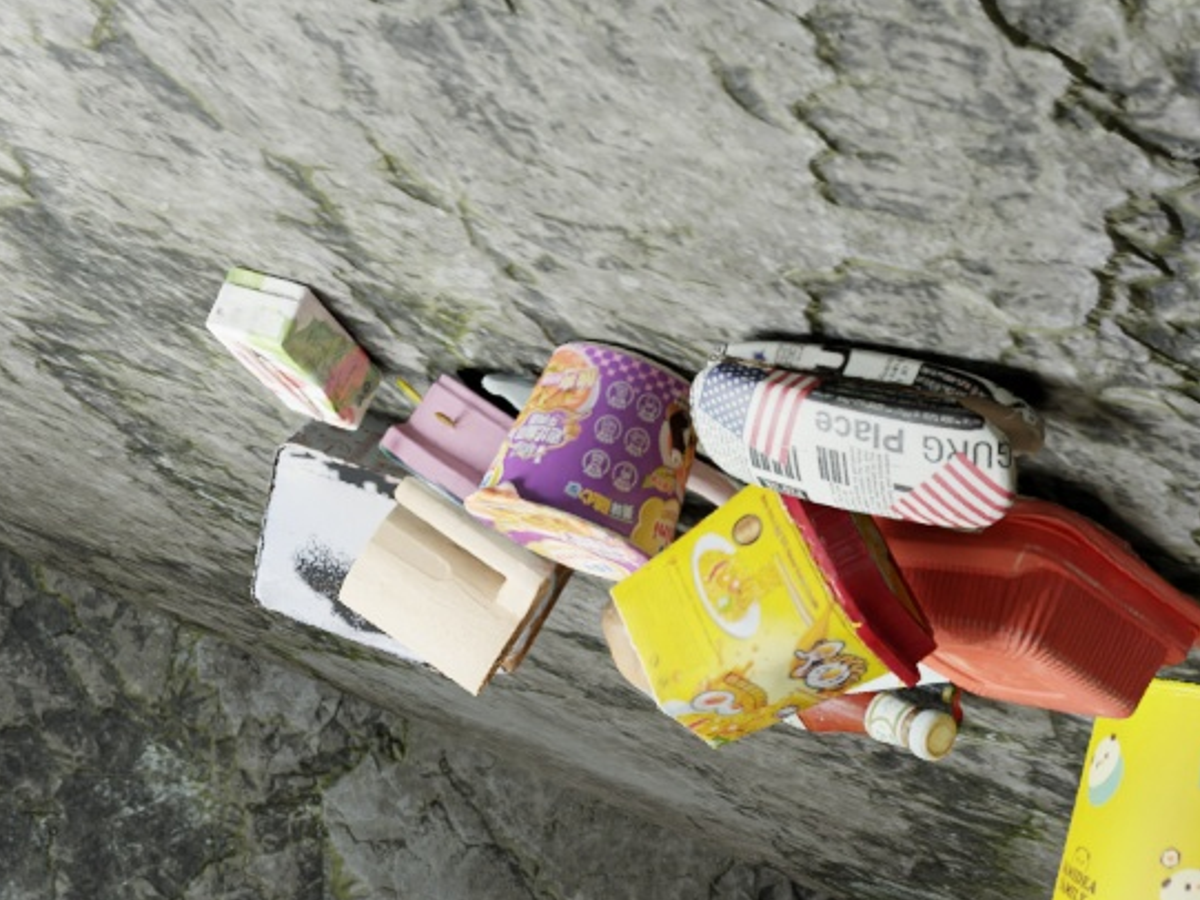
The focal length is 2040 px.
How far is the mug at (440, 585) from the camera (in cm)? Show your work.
Edge pixels: (369, 538), (533, 639)
Real size ~ 11.6 cm
Size in the image = sqrt((533 - 369)**2 + (639 - 538)**2) = 193 px
Depth = focal length * real size / size in the image = 2040 * 11.6 / 193 = 122.6 cm
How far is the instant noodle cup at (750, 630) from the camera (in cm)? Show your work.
Edge pixels: (630, 682), (890, 549)
Real size ~ 14.2 cm
Size in the image = sqrt((890 - 630)**2 + (682 - 549)**2) = 292 px
Depth = focal length * real size / size in the image = 2040 * 14.2 / 292 = 99.2 cm
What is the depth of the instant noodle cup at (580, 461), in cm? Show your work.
Edge pixels: (656, 359), (543, 557)
Real size ~ 11.7 cm
Size in the image = sqrt((656 - 543)**2 + (557 - 359)**2) = 228 px
Depth = focal length * real size / size in the image = 2040 * 11.7 / 228 = 104.7 cm
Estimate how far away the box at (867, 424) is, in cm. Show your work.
Edge pixels: (693, 381), (1035, 448)
Real size ~ 15.4 cm
Size in the image = sqrt((1035 - 693)**2 + (448 - 381)**2) = 349 px
Depth = focal length * real size / size in the image = 2040 * 15.4 / 349 = 90.0 cm
